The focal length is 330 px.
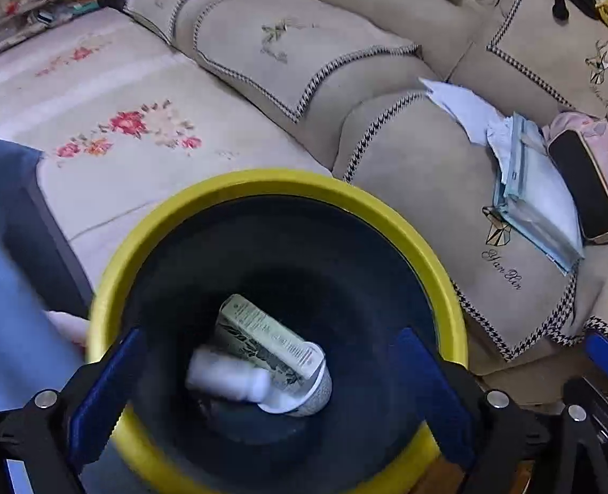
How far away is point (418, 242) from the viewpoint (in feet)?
0.739

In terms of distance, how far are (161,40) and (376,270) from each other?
148.1 cm

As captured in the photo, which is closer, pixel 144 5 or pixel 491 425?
pixel 491 425

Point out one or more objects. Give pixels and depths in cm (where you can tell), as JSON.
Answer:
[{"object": "printed tube", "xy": [270, 340], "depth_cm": 24.6}, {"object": "small white bottle", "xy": [228, 377]}]

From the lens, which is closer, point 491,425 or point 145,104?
point 491,425

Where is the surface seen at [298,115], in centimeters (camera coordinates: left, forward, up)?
(0.8, 80.0, 33.6)

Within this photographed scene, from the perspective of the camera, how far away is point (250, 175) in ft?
0.728

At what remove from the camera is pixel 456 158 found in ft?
2.063

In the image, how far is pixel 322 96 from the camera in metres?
0.741

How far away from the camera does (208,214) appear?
217mm

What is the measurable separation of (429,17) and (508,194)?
77.2 cm

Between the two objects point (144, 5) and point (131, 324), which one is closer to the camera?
point (131, 324)

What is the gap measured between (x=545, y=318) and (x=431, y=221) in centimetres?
33.9

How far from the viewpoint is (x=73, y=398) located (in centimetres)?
6.2

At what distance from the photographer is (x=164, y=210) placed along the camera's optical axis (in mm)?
194

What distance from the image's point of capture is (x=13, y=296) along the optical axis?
12.1 centimetres

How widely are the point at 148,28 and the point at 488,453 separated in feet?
5.724

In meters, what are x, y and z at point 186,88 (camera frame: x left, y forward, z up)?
(0.397, 1.000, 0.555)
